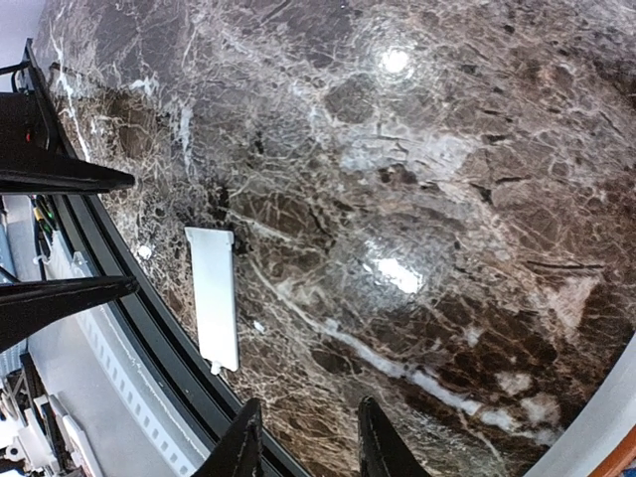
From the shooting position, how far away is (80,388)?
0.284 m

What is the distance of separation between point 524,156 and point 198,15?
14.3cm

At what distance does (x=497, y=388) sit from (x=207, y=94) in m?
0.149

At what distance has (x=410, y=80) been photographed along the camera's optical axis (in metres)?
0.086

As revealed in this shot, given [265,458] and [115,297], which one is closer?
[115,297]

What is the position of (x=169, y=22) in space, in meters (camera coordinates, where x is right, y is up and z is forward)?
(-0.070, 0.109, 0.138)

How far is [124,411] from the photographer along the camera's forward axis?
0.220m

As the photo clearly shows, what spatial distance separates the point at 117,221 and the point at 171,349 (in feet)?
0.267

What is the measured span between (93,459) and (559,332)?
520 millimetres

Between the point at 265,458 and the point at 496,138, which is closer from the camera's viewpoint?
the point at 496,138

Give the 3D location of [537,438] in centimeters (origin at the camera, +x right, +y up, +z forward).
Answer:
(7.1, -6.2, 7.6)

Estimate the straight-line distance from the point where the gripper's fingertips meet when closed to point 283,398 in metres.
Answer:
0.038

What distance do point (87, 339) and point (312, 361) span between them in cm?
22.4

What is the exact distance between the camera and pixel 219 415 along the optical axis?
0.153 meters

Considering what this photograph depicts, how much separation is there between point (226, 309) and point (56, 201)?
9.12 inches

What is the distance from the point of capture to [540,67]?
66 millimetres

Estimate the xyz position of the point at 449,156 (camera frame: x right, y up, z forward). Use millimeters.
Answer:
(38, 22, 84)

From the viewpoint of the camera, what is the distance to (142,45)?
15.2 centimetres

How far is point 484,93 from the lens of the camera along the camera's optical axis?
0.076 m

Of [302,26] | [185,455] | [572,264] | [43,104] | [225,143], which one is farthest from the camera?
[43,104]

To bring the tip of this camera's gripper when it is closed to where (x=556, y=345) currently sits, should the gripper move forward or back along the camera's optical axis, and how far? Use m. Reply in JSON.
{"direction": "back", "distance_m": 0.021}

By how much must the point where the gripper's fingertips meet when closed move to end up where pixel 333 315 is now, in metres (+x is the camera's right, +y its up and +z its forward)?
(0.008, 0.027, 0.016)

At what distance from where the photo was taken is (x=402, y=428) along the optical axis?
0.101 m

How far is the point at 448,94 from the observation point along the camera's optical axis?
8.1 centimetres

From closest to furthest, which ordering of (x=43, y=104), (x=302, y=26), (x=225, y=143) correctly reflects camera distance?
(x=302, y=26)
(x=225, y=143)
(x=43, y=104)

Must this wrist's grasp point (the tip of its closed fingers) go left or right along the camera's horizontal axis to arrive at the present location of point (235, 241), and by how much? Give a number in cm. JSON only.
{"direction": "left", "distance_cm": 2.9}

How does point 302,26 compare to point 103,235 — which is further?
point 103,235
